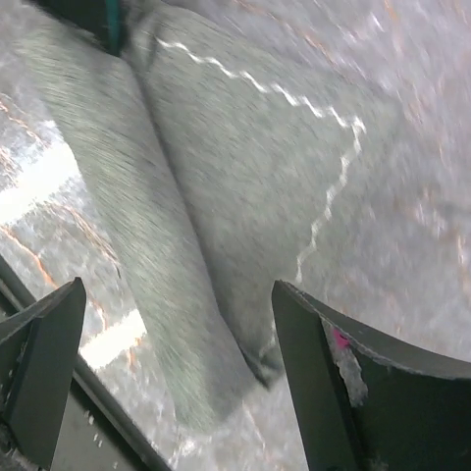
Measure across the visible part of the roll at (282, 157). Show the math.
True span ~ 19.5 cm
Edge pixels: (109, 233), (398, 107)
Span in pixels = sqrt((398 - 109)**2 + (233 - 107)**2) = 315 px
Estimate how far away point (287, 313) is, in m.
0.130
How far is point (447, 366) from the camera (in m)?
0.068
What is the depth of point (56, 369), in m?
0.115
